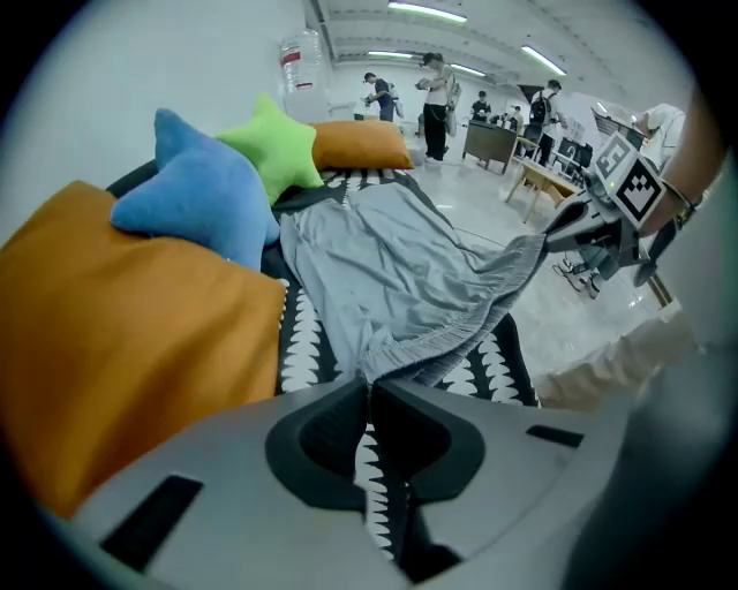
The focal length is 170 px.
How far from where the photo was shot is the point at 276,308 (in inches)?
9.29

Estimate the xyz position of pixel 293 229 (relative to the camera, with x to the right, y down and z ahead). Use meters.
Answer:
(-0.181, -0.144, 0.390)

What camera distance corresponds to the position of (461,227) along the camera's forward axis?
116.8 cm

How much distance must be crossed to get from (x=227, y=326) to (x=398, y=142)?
2.595 feet

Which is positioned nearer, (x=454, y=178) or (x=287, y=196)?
(x=287, y=196)

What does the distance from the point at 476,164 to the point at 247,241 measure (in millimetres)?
4169

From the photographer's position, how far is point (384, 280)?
281mm

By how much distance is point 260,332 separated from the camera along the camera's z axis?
0.606 feet

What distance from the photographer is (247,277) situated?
21.0 cm

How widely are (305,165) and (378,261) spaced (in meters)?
0.450

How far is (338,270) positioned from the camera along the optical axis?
0.996 feet

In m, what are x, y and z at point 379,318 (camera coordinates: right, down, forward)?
(0.016, 0.041, 0.239)

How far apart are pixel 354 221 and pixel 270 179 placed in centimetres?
30.3

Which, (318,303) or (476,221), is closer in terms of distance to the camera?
(318,303)

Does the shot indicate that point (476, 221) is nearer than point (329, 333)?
No

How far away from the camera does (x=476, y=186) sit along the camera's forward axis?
6.004 ft

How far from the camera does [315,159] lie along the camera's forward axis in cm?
54.4
